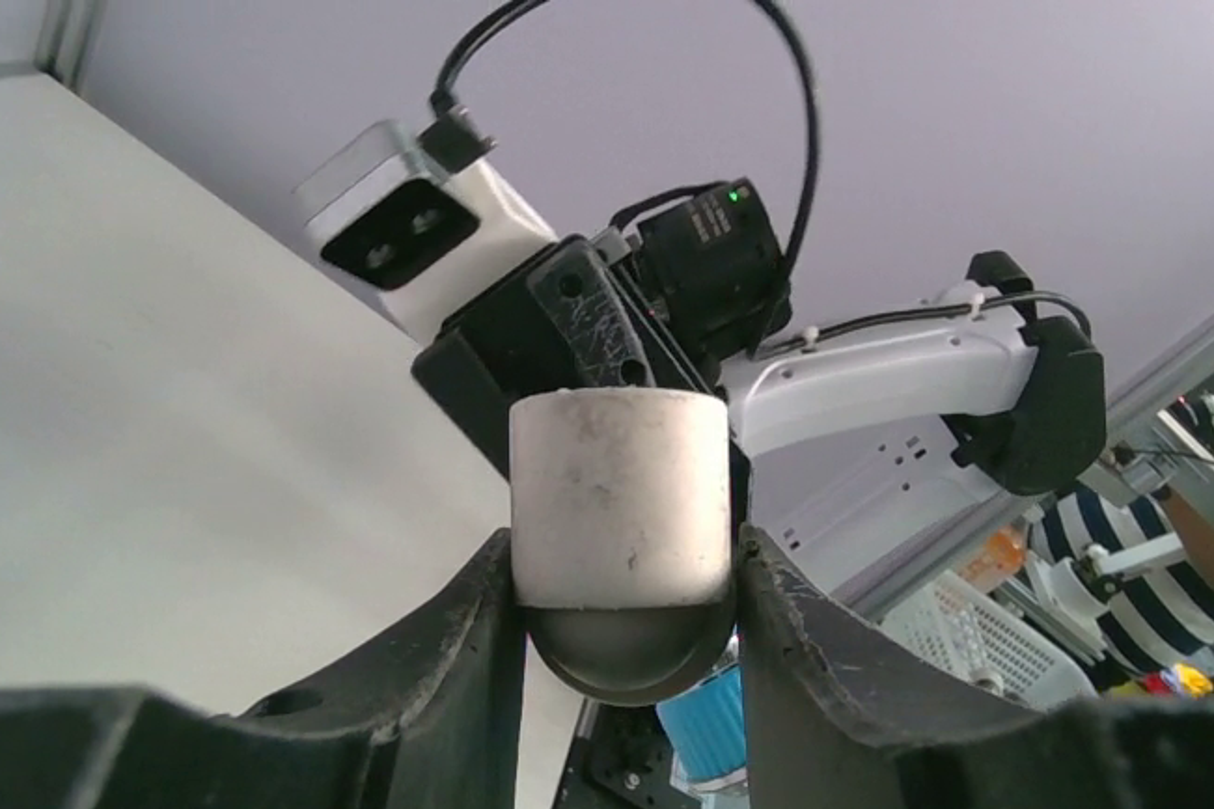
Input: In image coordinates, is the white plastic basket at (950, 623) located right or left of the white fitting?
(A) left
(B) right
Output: (B) right
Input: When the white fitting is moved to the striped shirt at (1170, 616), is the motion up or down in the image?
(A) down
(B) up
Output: (A) down
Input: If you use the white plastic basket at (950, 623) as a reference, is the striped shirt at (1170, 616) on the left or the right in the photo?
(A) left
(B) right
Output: (B) right
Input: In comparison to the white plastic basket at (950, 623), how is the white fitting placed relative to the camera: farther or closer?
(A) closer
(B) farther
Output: (A) closer
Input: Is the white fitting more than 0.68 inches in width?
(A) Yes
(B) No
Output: (A) Yes
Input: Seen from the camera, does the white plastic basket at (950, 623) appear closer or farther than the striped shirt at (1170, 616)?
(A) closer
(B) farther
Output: (A) closer
